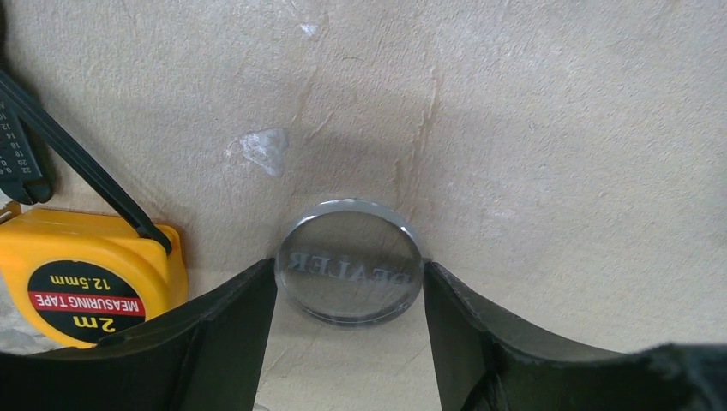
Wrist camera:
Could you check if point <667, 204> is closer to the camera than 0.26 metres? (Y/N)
Y
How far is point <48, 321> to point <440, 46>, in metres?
0.171
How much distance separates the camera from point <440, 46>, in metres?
0.114
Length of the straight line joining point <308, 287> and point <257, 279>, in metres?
0.037
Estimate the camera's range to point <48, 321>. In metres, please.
0.137
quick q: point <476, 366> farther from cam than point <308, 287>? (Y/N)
N
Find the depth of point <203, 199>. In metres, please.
0.137
